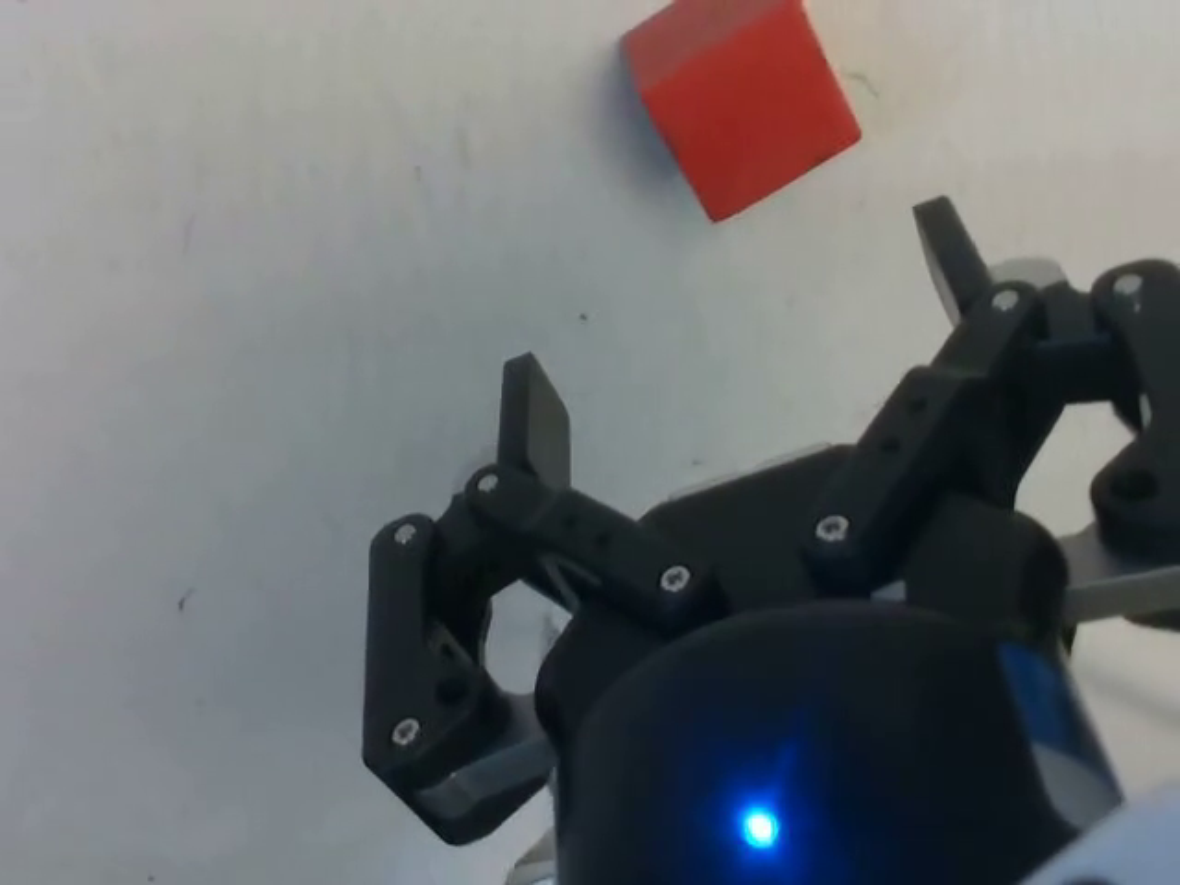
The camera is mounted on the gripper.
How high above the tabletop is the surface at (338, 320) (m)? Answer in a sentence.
Its height is 0.000m.
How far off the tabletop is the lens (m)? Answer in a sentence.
It's 0.358m up.
